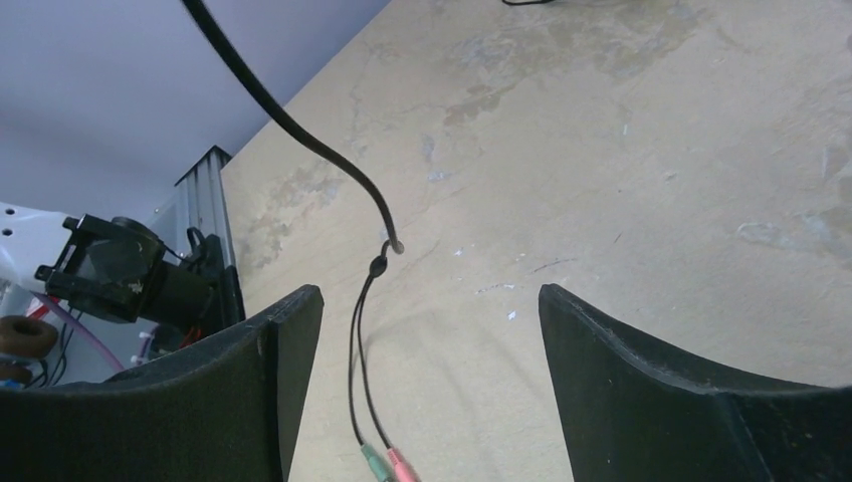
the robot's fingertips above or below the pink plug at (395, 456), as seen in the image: above
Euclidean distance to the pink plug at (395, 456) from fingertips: 20cm
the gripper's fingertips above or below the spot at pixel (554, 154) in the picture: below
